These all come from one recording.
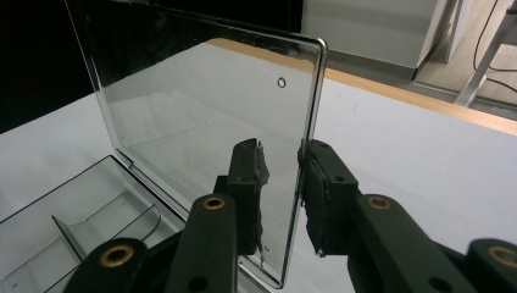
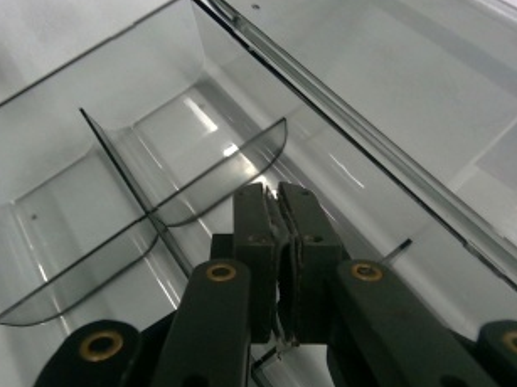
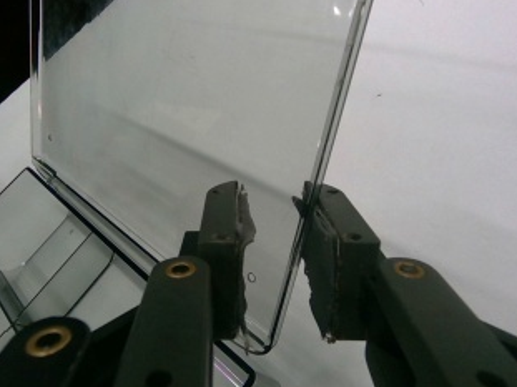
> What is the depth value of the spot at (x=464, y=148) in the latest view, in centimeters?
The camera's distance to the spot at (x=464, y=148) in the latest view comes out to 17.2 centimeters.
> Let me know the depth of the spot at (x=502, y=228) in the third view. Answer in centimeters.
Relative to the camera, the spot at (x=502, y=228) in the third view sits at a depth of 14.8 centimeters.
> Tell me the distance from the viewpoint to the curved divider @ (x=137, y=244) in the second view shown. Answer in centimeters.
The estimated depth of the curved divider @ (x=137, y=244) in the second view shown from the camera is 13.7 centimeters.
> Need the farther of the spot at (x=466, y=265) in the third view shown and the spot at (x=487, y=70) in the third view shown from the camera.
Of the spot at (x=466, y=265) in the third view shown and the spot at (x=487, y=70) in the third view shown, the one with the larger depth is the spot at (x=487, y=70) in the third view shown.
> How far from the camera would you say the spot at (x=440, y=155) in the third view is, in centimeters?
The z-distance from the camera to the spot at (x=440, y=155) in the third view is 17.4 centimeters.
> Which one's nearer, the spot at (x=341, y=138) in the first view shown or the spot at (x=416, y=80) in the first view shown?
When the spot at (x=341, y=138) in the first view shown and the spot at (x=416, y=80) in the first view shown are compared by distance to the camera, the closer is the spot at (x=341, y=138) in the first view shown.
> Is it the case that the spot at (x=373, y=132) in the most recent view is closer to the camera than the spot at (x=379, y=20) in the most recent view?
yes
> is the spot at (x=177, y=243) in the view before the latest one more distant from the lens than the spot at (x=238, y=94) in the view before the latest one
no
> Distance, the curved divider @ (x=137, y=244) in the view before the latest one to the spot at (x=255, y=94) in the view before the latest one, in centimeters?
The real-world distance between the curved divider @ (x=137, y=244) in the view before the latest one and the spot at (x=255, y=94) in the view before the latest one is approximately 8.5 centimeters.
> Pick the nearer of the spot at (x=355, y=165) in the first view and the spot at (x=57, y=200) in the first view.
Comparing the spot at (x=355, y=165) in the first view with the spot at (x=57, y=200) in the first view, the nearer to the camera is the spot at (x=57, y=200) in the first view.
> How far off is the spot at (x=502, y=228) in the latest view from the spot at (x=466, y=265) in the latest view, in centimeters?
Between the spot at (x=466, y=265) in the latest view and the spot at (x=502, y=228) in the latest view, the distance is 2.2 centimeters.
